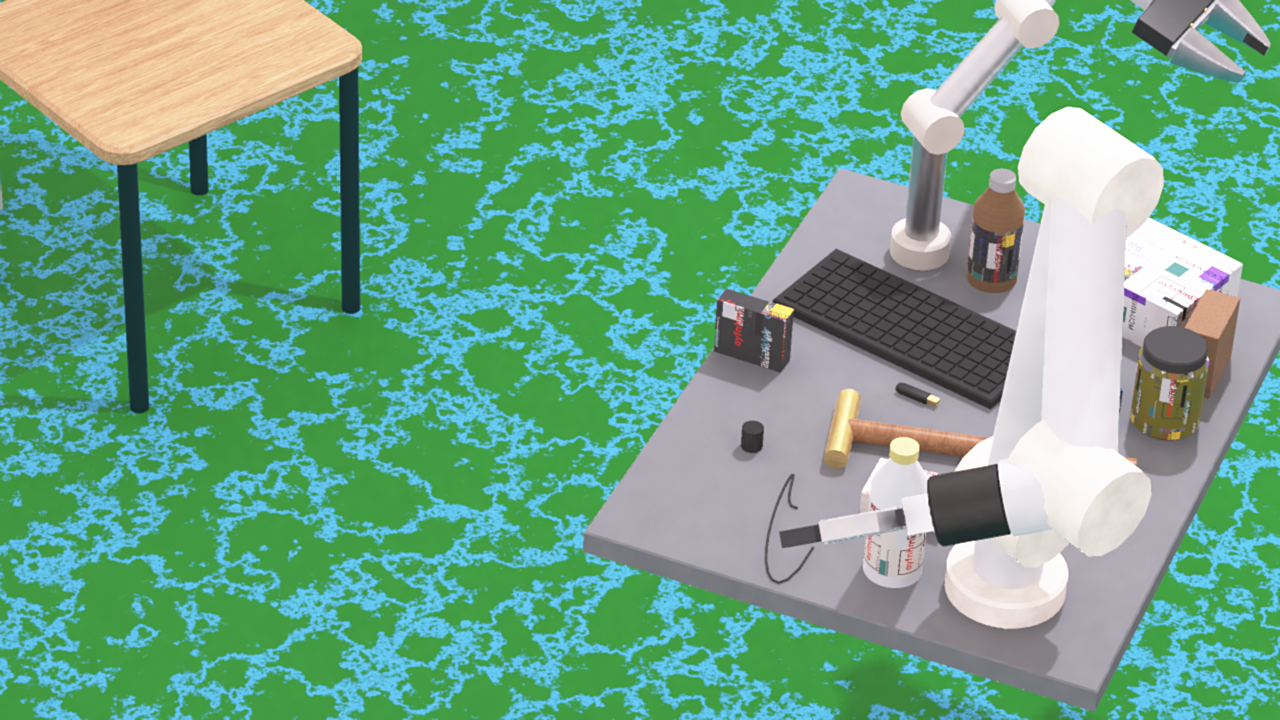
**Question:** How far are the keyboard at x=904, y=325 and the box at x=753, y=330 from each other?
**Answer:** ~0.6 ft

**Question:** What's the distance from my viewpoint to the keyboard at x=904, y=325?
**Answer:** ~15.0 ft

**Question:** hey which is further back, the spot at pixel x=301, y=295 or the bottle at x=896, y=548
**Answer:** the spot at pixel x=301, y=295

